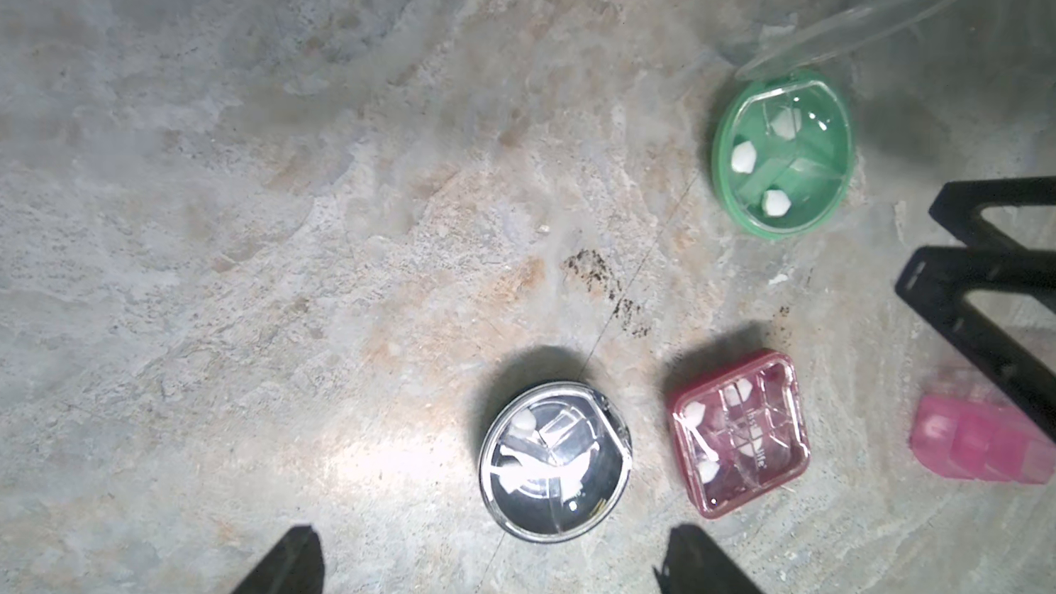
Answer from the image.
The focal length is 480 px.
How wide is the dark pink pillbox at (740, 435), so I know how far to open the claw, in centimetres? The real-world width of the dark pink pillbox at (740, 435) is close to 7.0cm.
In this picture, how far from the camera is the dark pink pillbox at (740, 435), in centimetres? The picture puts the dark pink pillbox at (740, 435) at a depth of 24.3cm.
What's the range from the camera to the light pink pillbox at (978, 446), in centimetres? The light pink pillbox at (978, 446) sits 27.1cm from the camera.
